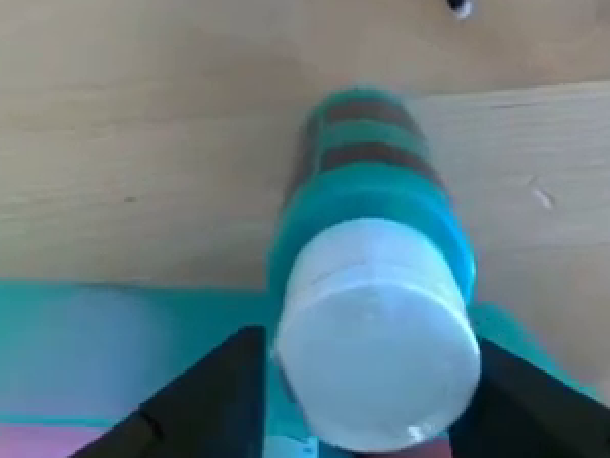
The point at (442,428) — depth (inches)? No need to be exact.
Around 3in.
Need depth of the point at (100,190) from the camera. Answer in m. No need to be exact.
I'd estimate 0.18m.
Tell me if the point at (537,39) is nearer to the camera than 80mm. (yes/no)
no
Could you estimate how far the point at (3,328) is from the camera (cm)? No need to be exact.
It's 16cm away.
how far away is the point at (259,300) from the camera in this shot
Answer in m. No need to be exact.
0.19m or so.
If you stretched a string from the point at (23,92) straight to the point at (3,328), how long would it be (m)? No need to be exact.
It comes to 0.06m.
